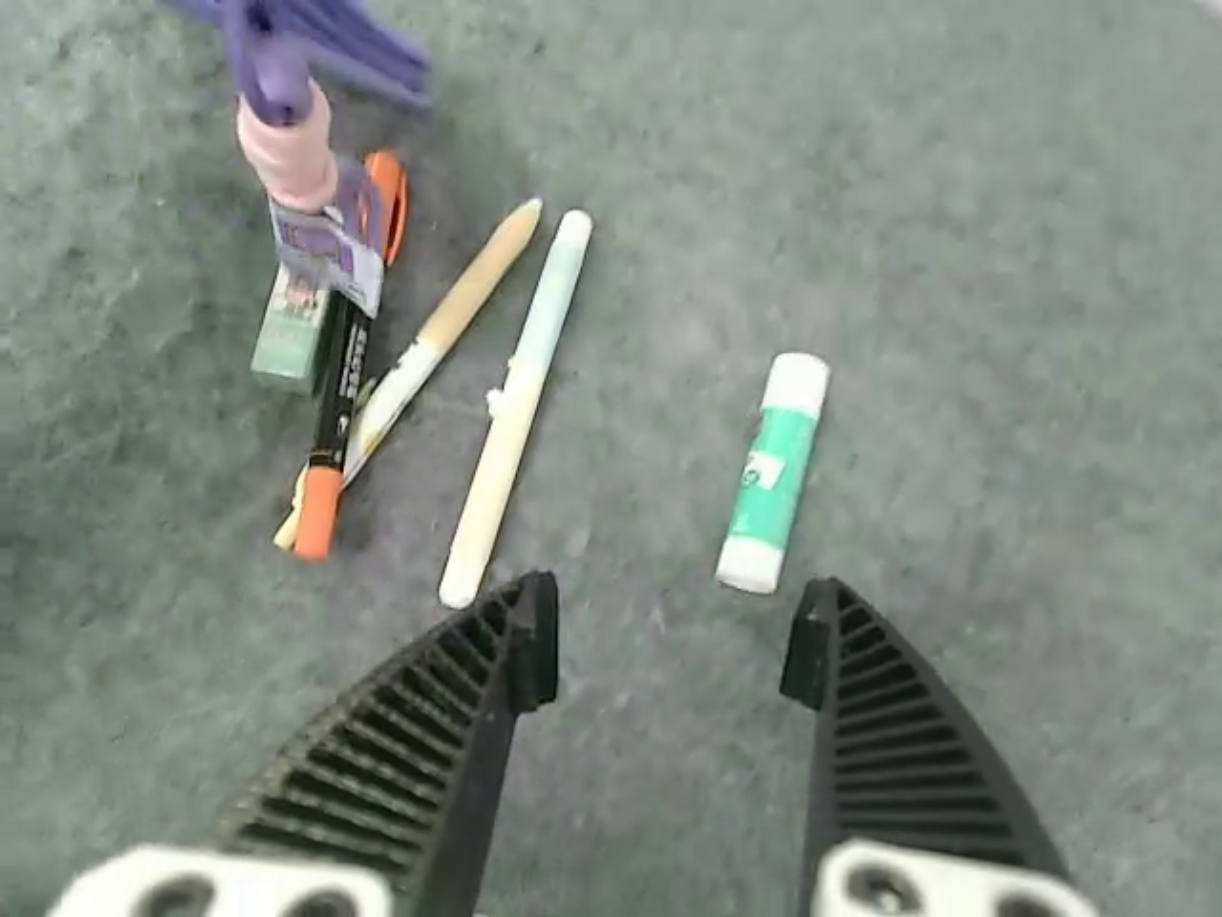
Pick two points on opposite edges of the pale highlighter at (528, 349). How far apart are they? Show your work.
Physical span ≈ 14.4 cm
Edges: (449, 606), (572, 210)
Span in the image = √((572 − 449)² + (606 − 210)²) = 415 px
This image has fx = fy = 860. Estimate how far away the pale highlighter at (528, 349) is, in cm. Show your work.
Distance = focal length × physical span / span in the image = 860 × 14.4 / 415 = 29.8 cm
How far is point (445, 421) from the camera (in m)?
0.28
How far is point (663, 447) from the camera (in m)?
0.29
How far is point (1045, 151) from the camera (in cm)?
36.6
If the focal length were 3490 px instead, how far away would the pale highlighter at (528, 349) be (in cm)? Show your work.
Distance = focal length × physical span / span in the image = 3490 × 14.4 / 415 = 121.1 cm
